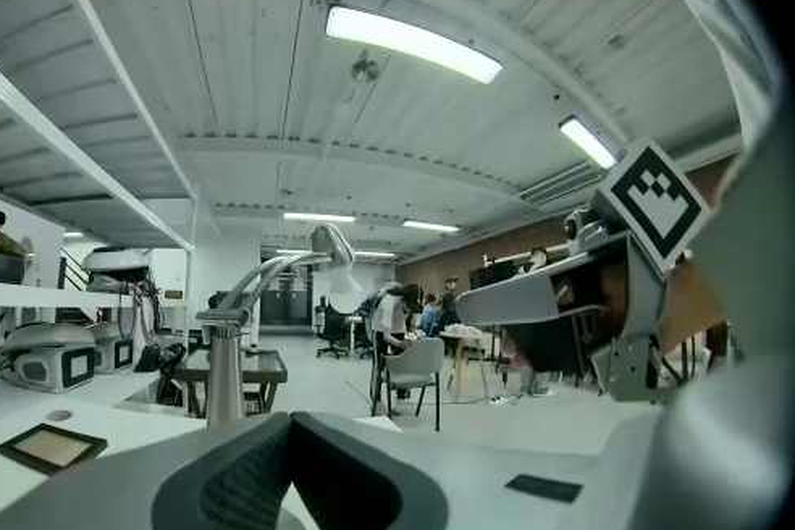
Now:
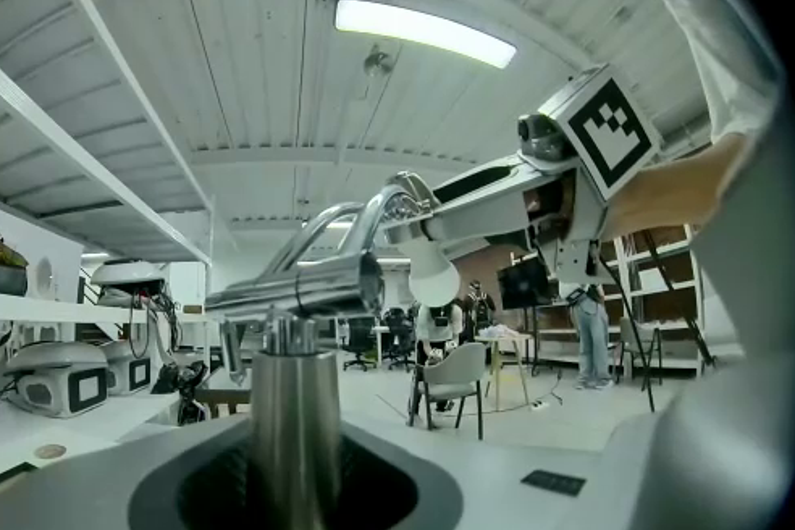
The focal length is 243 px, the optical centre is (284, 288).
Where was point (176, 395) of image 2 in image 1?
[157, 373]
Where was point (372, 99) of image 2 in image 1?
[358, 102]
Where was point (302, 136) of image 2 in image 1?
[289, 130]
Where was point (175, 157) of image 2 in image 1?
[162, 150]
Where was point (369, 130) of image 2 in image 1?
[353, 129]
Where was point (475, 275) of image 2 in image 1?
[450, 273]
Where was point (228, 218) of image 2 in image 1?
[211, 204]
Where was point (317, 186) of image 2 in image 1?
[300, 178]
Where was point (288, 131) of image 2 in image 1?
[275, 125]
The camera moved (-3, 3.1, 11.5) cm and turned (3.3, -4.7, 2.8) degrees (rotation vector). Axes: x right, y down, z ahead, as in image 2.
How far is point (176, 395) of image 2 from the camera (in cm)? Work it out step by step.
Match in image 1: (157, 373)
Lens distortion: too large to triangulate
Depth: about 110.2 cm
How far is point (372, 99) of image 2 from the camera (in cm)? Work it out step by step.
Match in image 1: (358, 102)
Lens distortion: too large to triangulate
Depth: about 174.7 cm
